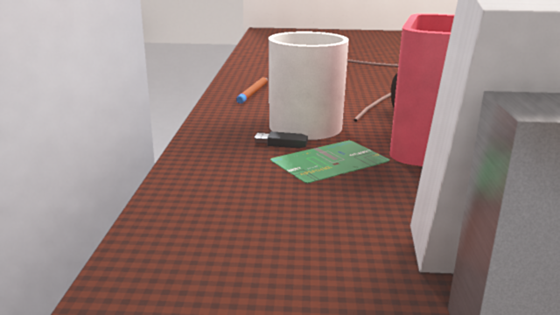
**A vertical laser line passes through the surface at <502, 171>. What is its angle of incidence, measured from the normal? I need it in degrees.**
90

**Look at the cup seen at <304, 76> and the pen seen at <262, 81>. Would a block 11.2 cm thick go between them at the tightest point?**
No

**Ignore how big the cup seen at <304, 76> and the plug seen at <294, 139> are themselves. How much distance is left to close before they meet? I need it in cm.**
0.6

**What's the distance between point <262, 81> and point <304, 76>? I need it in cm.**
19.1

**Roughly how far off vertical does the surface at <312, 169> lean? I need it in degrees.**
90

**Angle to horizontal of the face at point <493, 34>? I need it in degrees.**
75

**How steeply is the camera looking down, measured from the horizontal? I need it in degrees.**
23

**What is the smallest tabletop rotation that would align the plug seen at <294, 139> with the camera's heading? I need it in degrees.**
80

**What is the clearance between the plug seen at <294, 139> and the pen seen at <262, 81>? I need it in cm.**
11.1

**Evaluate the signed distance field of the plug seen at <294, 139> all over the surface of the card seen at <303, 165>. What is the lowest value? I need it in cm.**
0.6

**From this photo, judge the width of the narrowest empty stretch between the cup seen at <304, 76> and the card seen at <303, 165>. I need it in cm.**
1.7

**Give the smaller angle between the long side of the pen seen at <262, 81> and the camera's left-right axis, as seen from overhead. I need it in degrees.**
74

